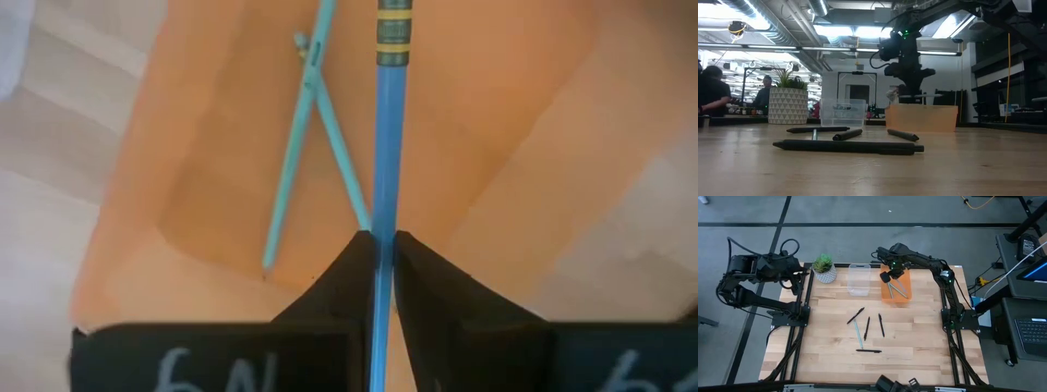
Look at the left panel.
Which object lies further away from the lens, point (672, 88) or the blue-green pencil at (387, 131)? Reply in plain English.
Between point (672, 88) and the blue-green pencil at (387, 131), the more distant from the lens is point (672, 88).
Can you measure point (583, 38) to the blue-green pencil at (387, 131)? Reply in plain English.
The segment joining point (583, 38) and the blue-green pencil at (387, 131) has a length of 15.7 cm.
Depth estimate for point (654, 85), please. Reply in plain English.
The distance between the lens and point (654, 85) is 19.6 cm.
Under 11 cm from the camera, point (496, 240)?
No.
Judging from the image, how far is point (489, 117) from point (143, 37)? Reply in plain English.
In the real scene, point (489, 117) and point (143, 37) are separated by 18.4 cm, point to point.
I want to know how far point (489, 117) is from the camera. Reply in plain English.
From the look of it, point (489, 117) is 19.7 cm from the camera.
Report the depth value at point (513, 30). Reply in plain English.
Point (513, 30) is at a depth of 17.8 cm.
